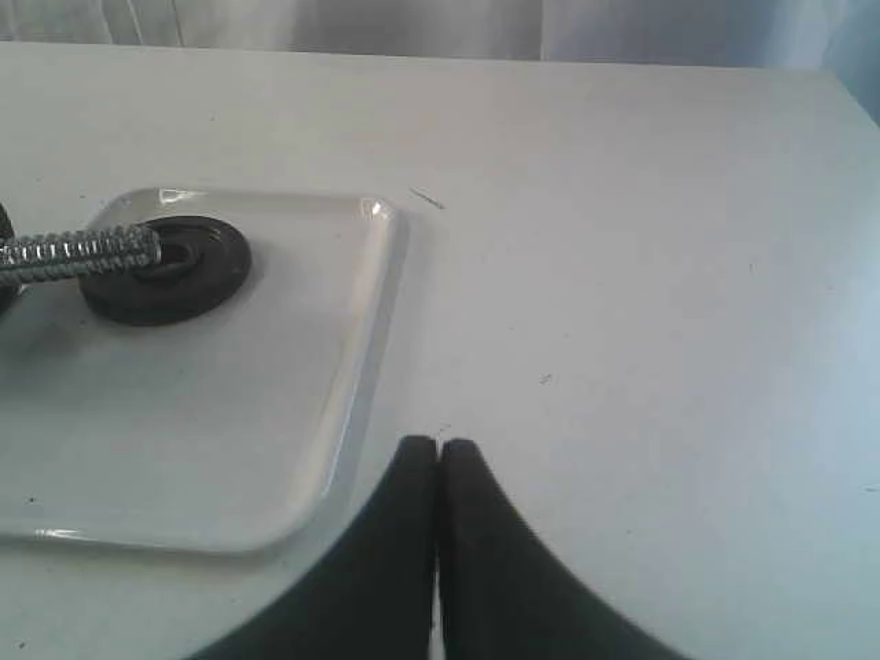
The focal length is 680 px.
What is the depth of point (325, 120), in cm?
54.6
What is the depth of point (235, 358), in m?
0.334
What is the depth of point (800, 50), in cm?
66.3
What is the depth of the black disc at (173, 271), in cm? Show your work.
True size ≈ 8.3 cm
Endpoints: (116, 321), (229, 224)
Size in the image = √((229 − 116)² + (321 − 224)²) = 149 px
Depth = focal length × true size / size in the image = 680 × 8.3 / 149 = 37.9 cm
